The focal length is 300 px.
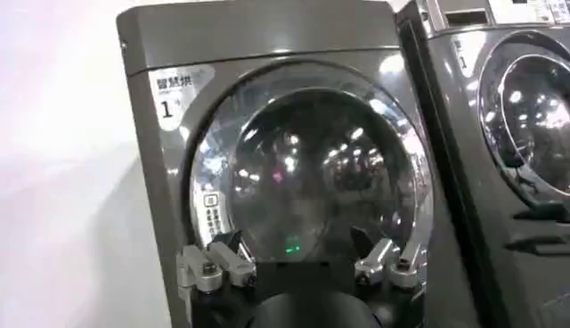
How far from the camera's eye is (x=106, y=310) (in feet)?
3.48

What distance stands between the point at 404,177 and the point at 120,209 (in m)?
1.02

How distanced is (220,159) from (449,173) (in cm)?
61.6

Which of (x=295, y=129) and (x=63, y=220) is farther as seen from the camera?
(x=63, y=220)

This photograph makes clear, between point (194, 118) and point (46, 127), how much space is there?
0.88 m

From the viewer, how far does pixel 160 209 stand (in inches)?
21.72

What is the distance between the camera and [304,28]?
687 millimetres

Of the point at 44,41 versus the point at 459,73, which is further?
the point at 44,41

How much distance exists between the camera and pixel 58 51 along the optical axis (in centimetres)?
113.6

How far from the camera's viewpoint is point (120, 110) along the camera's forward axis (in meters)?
1.18

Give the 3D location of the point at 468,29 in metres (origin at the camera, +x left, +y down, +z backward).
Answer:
(-0.509, -0.385, -0.814)

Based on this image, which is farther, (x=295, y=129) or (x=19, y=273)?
(x=19, y=273)

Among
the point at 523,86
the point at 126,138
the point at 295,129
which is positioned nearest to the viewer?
the point at 295,129

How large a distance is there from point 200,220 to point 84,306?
838 millimetres

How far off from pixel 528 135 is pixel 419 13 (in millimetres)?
482

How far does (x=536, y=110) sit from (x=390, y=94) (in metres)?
0.54

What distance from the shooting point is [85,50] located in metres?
1.17

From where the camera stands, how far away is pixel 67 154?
43.13 inches

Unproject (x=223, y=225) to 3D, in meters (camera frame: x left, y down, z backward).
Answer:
(0.120, 0.111, -0.570)

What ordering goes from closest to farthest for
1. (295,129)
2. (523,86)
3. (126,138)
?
(295,129)
(523,86)
(126,138)

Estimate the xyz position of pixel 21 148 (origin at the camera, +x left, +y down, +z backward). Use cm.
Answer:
(95.4, -7.0, -105.4)

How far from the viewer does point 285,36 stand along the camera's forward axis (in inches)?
26.25

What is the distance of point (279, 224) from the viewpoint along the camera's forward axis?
0.63m
